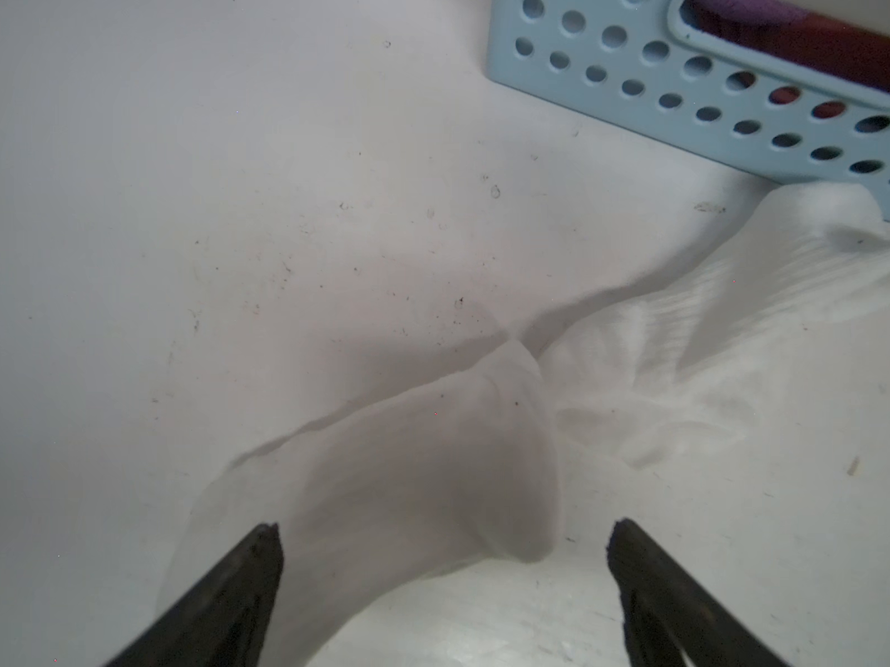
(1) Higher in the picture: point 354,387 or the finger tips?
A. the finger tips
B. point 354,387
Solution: B
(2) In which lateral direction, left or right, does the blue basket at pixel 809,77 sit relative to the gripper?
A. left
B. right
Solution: B
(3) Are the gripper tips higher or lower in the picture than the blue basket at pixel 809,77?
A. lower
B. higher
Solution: A
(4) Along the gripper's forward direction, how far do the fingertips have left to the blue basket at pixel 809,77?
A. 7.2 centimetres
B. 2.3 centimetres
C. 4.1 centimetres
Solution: A
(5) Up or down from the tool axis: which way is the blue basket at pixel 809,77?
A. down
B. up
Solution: B
